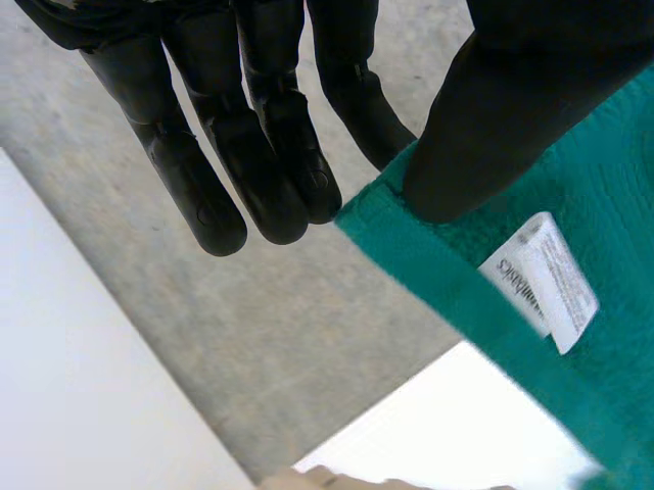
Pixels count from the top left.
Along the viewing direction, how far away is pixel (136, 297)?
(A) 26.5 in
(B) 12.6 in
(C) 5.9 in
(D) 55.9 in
A
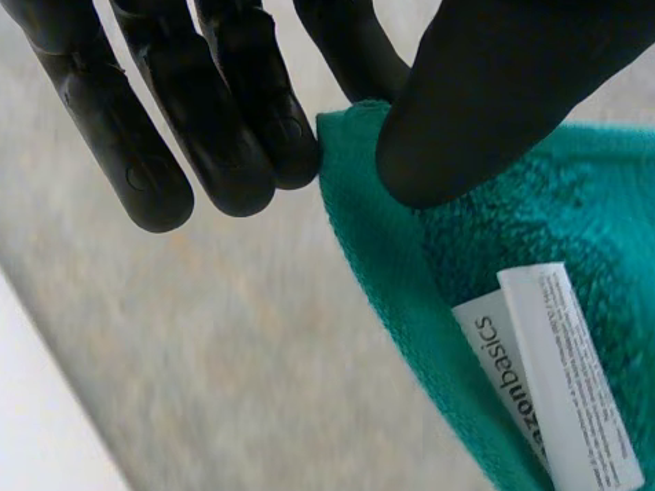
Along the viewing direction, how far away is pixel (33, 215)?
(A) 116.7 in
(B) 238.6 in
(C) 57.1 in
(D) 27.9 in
D
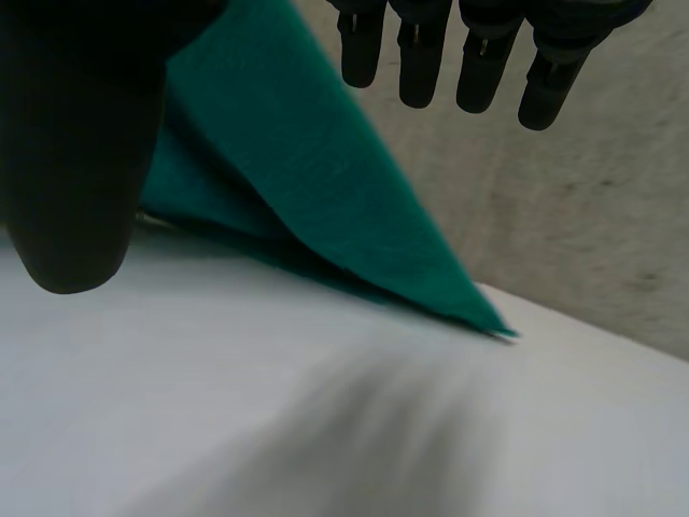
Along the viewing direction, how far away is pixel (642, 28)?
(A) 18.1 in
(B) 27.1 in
A
